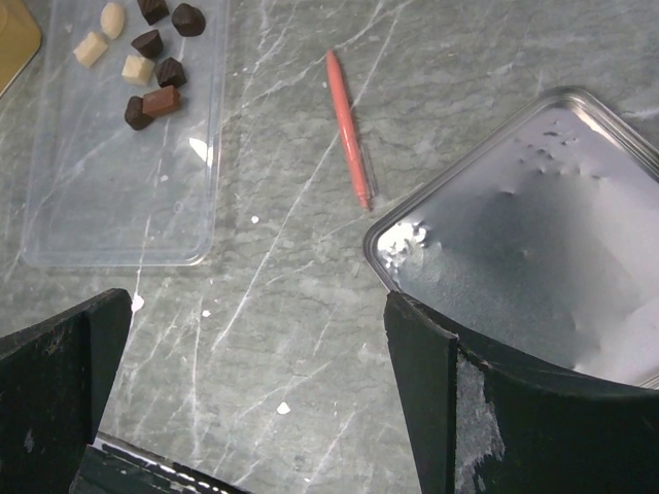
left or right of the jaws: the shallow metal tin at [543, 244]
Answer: right
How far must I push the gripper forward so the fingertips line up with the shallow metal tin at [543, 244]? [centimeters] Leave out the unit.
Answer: 11.3
